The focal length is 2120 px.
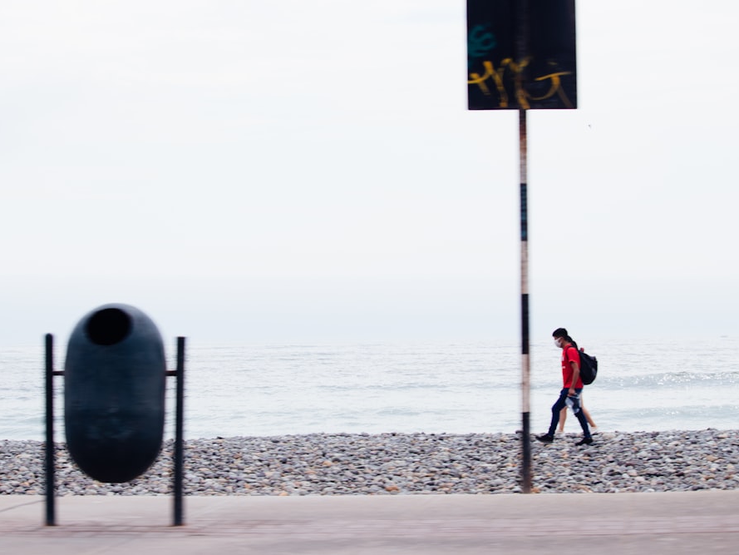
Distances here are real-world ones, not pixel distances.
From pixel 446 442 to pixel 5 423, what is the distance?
70.3 feet

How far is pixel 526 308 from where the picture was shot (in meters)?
17.1

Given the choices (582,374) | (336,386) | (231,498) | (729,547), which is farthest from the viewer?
(336,386)

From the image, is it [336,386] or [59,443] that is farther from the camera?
[336,386]

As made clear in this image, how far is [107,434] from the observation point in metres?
13.1

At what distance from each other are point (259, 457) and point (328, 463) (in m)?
1.67

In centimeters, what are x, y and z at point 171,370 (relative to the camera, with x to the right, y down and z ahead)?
(-124, 58, 1328)

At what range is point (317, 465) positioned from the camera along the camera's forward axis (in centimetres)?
2603

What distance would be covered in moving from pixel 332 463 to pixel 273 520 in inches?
471

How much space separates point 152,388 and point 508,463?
42.9 feet

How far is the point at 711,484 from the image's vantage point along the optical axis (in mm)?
22609

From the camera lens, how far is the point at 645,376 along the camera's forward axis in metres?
75.0

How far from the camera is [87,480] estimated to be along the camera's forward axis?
2461 centimetres

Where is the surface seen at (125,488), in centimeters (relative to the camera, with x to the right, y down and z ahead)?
(-274, 237, 2383)

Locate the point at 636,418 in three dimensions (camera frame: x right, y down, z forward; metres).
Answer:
(6.16, 3.26, 48.93)

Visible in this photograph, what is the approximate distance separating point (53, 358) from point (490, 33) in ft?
17.4

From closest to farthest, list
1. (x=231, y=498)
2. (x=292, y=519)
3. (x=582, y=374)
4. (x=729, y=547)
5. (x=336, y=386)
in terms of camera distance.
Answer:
1. (x=729, y=547)
2. (x=292, y=519)
3. (x=231, y=498)
4. (x=582, y=374)
5. (x=336, y=386)

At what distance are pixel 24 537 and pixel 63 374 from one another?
1053 mm

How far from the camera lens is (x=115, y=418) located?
13.1 metres

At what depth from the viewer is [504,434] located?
102 ft

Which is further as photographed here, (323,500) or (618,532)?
(323,500)

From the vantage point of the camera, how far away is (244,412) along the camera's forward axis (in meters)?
54.1
